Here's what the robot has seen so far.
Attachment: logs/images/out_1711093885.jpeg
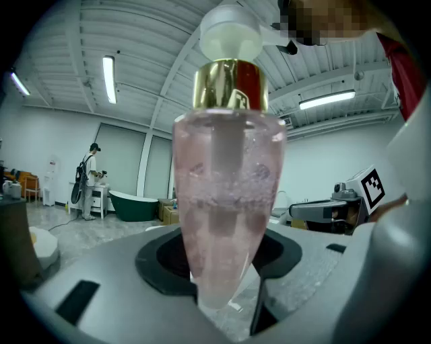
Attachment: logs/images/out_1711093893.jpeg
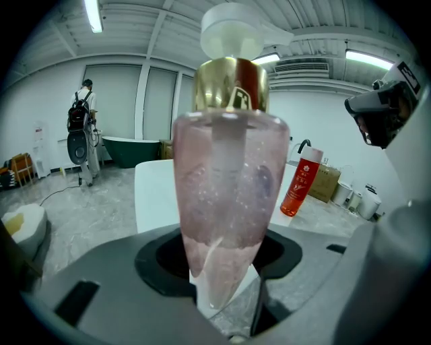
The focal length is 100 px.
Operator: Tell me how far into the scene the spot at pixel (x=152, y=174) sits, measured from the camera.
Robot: Around 0.44 m
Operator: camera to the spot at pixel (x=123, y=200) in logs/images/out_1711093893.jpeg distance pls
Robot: Around 0.96 m
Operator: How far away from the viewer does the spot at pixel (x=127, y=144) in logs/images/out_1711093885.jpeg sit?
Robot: Around 2.56 m
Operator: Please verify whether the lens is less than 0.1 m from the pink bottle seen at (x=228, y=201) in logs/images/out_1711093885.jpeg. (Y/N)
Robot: Y
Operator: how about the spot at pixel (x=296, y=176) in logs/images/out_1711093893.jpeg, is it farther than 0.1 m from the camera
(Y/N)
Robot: Y
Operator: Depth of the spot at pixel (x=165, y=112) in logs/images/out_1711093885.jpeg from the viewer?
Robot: Around 2.49 m
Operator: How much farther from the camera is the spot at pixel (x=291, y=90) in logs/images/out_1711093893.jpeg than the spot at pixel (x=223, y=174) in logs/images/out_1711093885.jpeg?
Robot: 2.04 m
